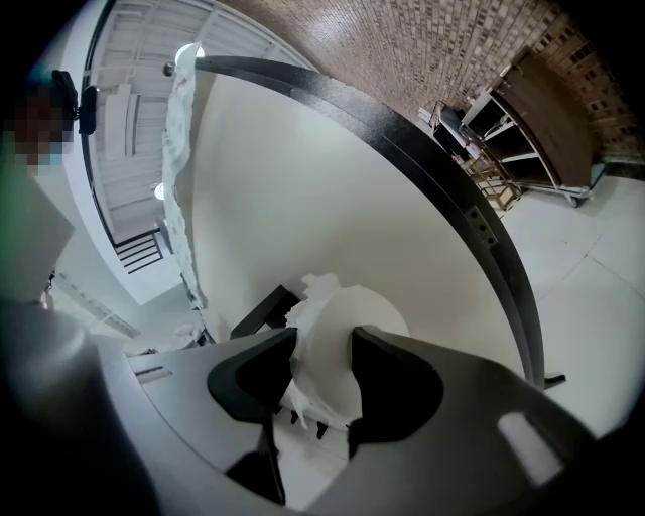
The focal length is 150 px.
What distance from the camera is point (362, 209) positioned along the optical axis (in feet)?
0.438

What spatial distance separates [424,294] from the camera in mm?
134

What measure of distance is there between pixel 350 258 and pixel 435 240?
8.4 centimetres

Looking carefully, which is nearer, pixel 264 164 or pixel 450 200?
pixel 450 200

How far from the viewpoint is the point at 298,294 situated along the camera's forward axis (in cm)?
22.7

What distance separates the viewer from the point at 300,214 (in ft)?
0.551

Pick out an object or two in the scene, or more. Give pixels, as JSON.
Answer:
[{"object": "toilet paper roll", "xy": [349, 317]}]

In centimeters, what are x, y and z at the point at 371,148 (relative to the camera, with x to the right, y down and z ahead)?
(4.0, -8.7, 10.8)

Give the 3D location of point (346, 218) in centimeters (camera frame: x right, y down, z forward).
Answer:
(2.2, -3.5, 14.5)

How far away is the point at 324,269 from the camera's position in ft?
0.601

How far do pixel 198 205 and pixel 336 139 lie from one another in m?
0.376

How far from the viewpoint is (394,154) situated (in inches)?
4.06

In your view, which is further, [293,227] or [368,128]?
[293,227]

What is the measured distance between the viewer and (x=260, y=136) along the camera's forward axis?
0.152m

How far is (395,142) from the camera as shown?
0.100 metres

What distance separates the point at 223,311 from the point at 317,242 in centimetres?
63.5

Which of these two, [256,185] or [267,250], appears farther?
[267,250]

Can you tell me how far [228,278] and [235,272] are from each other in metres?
0.068
